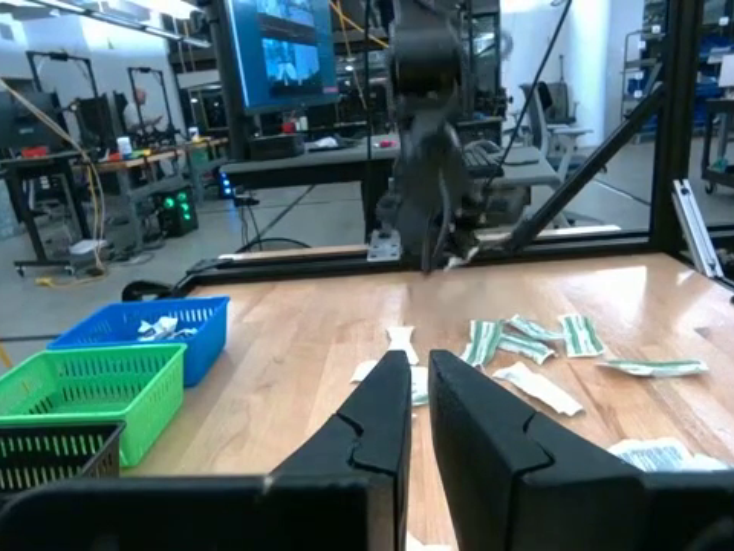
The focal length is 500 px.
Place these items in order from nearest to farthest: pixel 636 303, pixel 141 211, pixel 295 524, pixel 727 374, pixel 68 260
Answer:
pixel 295 524, pixel 727 374, pixel 636 303, pixel 68 260, pixel 141 211

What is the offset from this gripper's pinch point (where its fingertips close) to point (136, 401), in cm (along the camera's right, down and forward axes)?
(-17.9, 7.2, 25.2)

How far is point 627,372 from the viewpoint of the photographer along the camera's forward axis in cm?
43.3

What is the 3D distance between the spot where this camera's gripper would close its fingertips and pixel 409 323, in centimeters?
47.2

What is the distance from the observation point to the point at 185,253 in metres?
3.597

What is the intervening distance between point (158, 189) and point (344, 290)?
3.532 metres

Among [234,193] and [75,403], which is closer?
[75,403]

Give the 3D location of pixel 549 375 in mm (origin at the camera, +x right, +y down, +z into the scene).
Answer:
(164, 90, 443)

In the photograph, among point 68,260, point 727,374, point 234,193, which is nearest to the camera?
point 727,374

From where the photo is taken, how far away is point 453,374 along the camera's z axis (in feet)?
0.294

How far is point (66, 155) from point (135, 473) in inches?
149.56

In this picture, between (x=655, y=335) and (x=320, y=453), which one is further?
(x=655, y=335)

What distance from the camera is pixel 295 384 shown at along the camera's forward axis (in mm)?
474

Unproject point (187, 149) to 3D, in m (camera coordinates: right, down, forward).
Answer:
(-1.419, -0.994, 3.907)

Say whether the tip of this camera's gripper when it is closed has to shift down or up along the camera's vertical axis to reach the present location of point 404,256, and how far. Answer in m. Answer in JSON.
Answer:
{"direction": "up", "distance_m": 0.049}

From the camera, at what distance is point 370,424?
70 millimetres

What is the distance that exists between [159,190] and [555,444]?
4148 mm

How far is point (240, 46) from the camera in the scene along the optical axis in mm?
1094

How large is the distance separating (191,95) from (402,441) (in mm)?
4497

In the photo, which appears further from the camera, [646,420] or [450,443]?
[646,420]

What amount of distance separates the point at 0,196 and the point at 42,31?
135.1 centimetres

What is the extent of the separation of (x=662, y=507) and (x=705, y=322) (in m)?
0.580

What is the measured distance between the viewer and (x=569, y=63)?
12.783 ft

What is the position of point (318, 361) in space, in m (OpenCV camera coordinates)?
(-0.050, 0.090, 0.514)

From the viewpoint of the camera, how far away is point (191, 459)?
1.248 feet

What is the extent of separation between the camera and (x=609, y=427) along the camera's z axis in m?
0.366

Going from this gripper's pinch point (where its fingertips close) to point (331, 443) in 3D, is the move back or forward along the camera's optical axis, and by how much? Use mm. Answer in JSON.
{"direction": "back", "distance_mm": 45}
